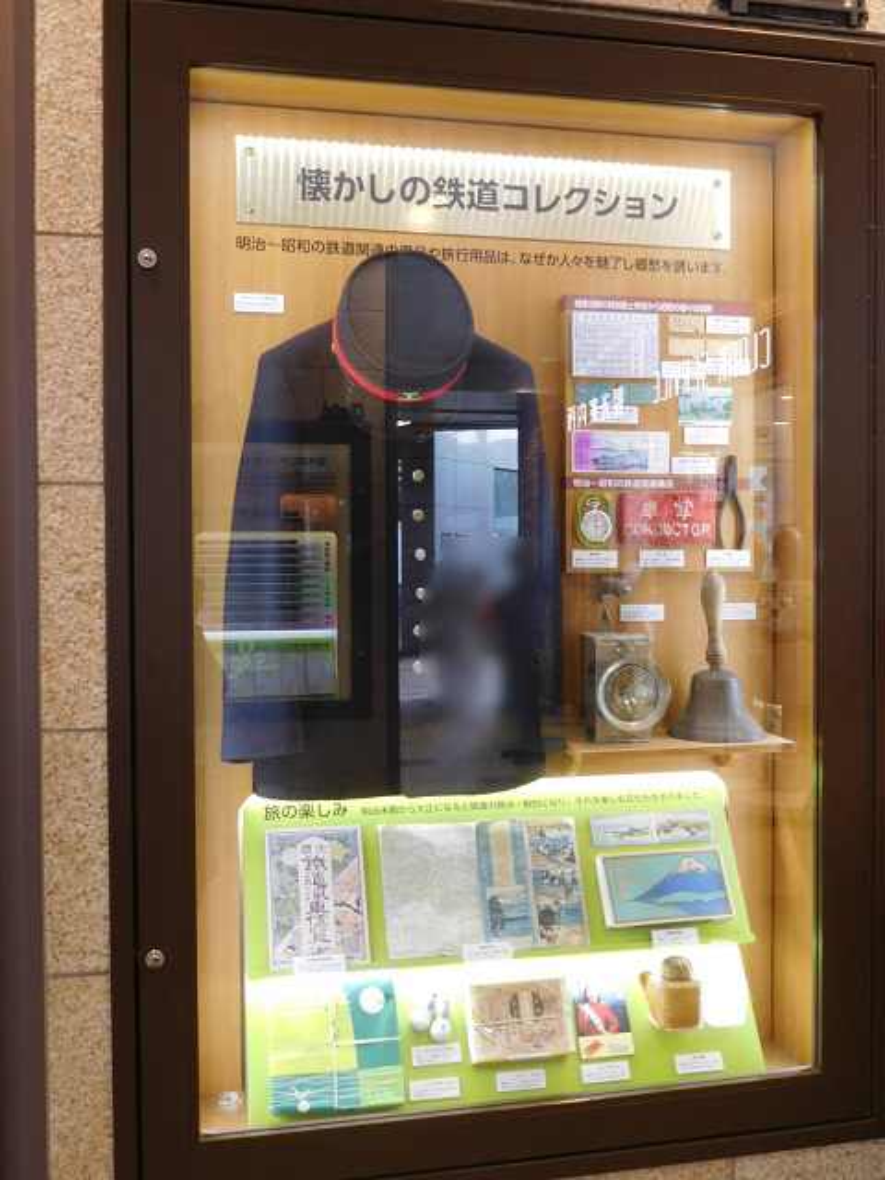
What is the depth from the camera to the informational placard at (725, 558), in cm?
180.5
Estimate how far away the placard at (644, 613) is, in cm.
183.0
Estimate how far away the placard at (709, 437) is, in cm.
179.9
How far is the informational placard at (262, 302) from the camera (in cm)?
168.2
